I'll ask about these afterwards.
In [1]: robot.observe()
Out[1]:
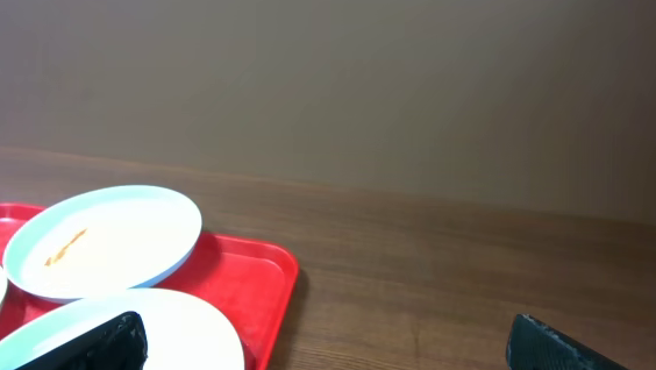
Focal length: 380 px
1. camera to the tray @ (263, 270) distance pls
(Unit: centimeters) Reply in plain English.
40.3 centimeters, roughly.
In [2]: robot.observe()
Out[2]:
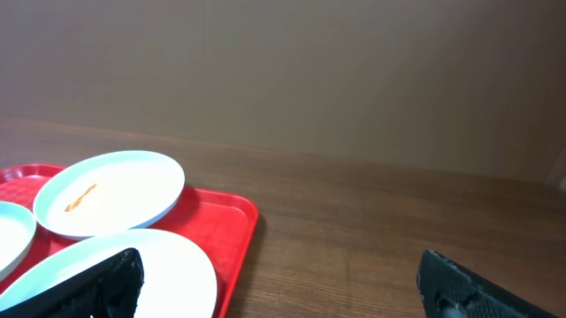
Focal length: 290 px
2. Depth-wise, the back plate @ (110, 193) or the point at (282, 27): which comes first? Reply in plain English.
The back plate @ (110, 193) is nearer the lens.
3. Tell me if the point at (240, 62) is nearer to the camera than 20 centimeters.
No.
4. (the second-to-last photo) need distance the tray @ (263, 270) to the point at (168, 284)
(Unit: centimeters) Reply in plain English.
About 9.5 centimeters, straight-line.
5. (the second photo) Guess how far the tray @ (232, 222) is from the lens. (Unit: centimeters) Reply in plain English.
About 39.3 centimeters.
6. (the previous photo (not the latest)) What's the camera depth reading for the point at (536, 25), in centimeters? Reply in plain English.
It's roughly 49.7 centimeters from the lens.
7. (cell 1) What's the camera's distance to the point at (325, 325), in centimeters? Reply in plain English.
Somewhere near 34.2 centimeters.
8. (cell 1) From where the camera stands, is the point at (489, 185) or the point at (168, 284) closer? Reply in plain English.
It looks like the point at (168, 284) is nearer.
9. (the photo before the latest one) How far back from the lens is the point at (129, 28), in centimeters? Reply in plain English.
I'd estimate 56.2 centimeters.
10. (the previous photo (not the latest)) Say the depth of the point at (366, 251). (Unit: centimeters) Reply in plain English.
Its depth is about 45.8 centimeters.
